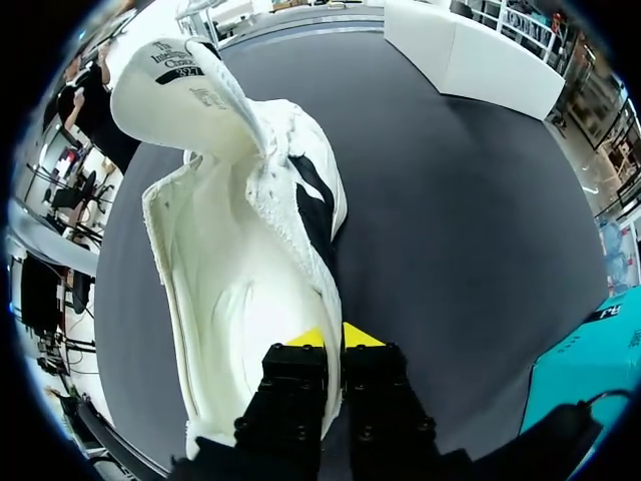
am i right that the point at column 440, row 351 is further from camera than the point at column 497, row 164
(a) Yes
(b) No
(b) No
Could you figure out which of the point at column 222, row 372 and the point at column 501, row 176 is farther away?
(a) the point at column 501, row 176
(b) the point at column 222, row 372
(a) the point at column 501, row 176
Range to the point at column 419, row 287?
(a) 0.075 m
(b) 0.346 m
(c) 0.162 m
(c) 0.162 m
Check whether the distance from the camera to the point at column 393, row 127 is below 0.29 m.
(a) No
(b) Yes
(b) Yes
